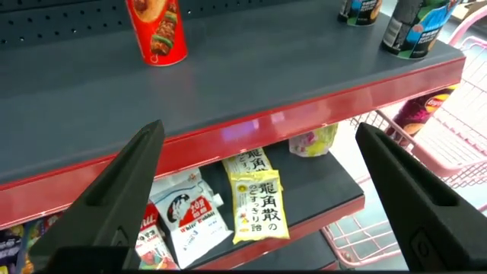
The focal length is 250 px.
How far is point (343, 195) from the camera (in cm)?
65.9
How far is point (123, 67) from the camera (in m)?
0.350
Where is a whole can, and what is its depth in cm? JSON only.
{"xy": [154, 14], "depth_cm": 29.8}
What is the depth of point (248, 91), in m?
0.300
